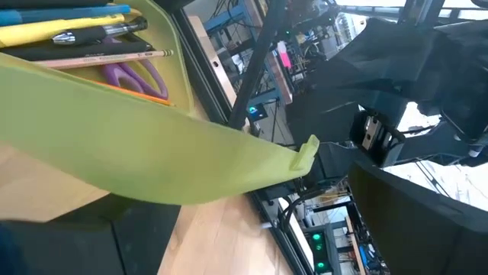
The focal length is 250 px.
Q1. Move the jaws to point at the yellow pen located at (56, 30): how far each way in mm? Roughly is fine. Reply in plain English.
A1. To aim the arm at the yellow pen located at (56, 30), jog it 142 millimetres to the left and 65 millimetres up.

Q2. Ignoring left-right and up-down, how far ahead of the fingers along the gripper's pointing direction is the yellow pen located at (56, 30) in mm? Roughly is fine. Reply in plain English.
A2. The remaining forward travel before the fingers are even with the yellow pen located at (56, 30) is 89 millimetres.

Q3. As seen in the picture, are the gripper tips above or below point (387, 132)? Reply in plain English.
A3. In the picture, the gripper tips are below point (387, 132).

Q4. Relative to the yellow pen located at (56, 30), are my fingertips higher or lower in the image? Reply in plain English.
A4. The fingertips are lower in the image.

